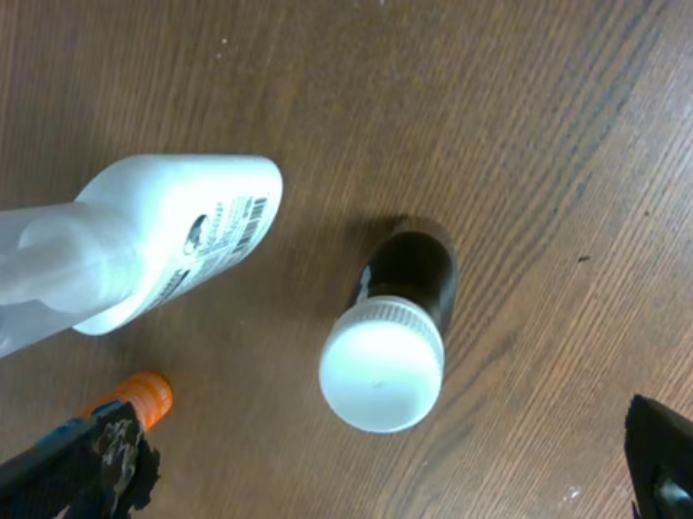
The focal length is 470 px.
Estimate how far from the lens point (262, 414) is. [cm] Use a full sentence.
The camera is separated from point (262, 414) by 25.0 cm.
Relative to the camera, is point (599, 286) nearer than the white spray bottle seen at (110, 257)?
No
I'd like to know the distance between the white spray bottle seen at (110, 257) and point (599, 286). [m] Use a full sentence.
Taking depth into account, the white spray bottle seen at (110, 257) and point (599, 286) are 0.189 m apart.
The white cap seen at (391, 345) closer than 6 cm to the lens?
No
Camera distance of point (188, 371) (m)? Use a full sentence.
The distance between the lens and point (188, 371) is 0.253 m.
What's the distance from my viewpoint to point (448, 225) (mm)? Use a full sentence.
From the lens, point (448, 225) is about 208 mm away.
